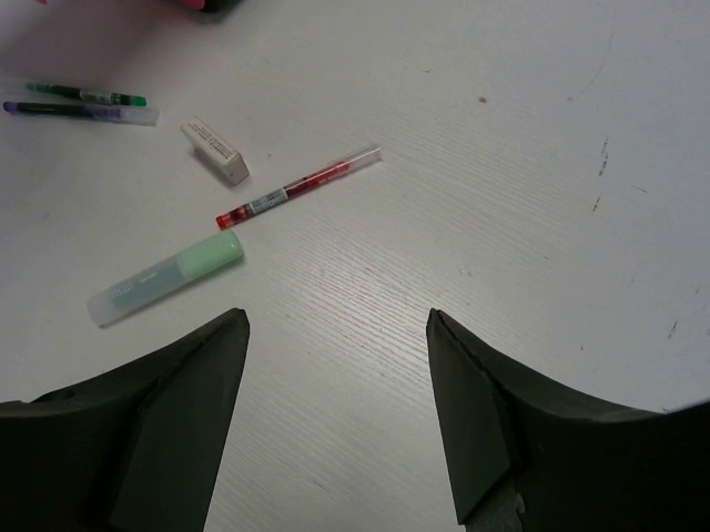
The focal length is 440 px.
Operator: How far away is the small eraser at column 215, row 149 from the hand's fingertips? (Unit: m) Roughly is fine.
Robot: 0.23 m
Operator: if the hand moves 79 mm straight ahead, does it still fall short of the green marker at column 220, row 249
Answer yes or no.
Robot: Yes
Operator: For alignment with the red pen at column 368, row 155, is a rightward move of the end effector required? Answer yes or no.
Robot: Yes
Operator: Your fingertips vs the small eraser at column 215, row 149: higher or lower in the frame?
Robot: Lower
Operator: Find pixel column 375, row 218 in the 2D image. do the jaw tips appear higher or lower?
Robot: Lower
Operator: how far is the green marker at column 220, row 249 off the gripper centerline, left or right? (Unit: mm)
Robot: 93 mm to the left
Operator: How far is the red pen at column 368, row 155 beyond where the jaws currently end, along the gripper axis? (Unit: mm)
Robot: 211 mm
